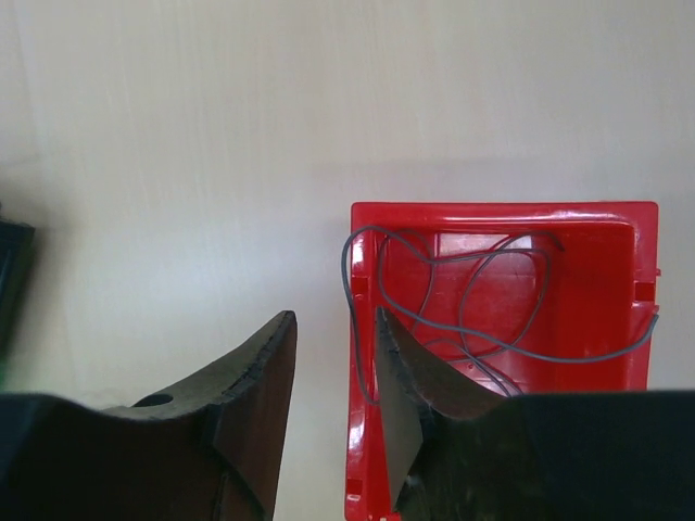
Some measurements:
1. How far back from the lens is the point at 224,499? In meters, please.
0.068 m
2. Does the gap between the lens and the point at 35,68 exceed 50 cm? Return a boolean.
False
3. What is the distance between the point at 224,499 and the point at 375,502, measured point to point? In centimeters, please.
14.6 cm
